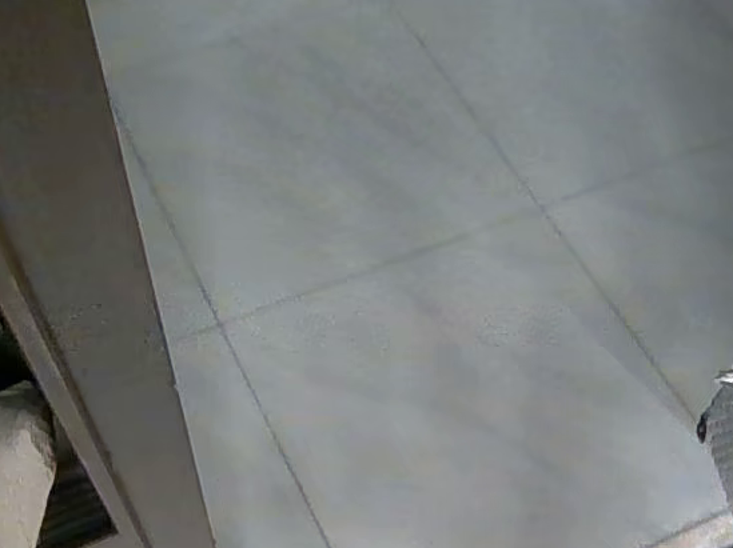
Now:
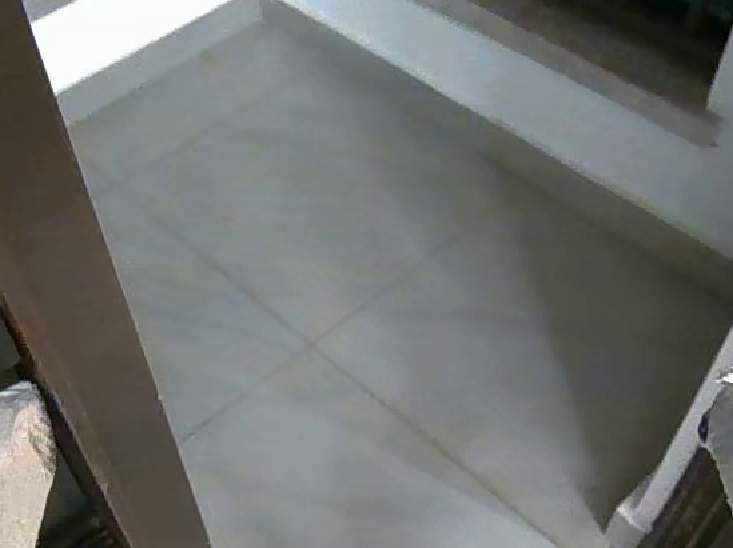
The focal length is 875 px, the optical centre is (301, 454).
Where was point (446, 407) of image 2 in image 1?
[655, 306]
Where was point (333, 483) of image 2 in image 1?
[527, 343]
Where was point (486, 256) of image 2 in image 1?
out of view
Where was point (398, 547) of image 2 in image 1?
[573, 421]
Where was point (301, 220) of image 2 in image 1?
[560, 82]
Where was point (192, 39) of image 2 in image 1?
out of view
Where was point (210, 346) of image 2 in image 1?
[442, 179]
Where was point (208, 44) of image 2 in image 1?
out of view
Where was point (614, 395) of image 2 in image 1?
out of view
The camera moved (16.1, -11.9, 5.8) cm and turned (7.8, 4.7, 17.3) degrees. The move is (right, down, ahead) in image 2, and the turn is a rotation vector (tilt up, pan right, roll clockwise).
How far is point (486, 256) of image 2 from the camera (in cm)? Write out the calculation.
Match in image 1: out of view, so can't triangulate
Depth ≈ 166.2 cm
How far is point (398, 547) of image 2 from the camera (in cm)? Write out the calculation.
Match in image 1: (573, 421)
Lens distortion: small
With the camera's turn undone = (573, 421) rotated by (-7.8, -4.7, -17.3) degrees = (493, 471)
Disparity in x = 493 - 398 = 95 px
Pixels from centre = 493 - 301 = 192 px
Depth = (focal length × move right - pixels from centre × move ahead) / disparity = (875 × 16.1 - 192 × 5.8) / 95 = (14087.5 - 1113.6) / 95 = 12973.9 / 95 = 136.6 cm
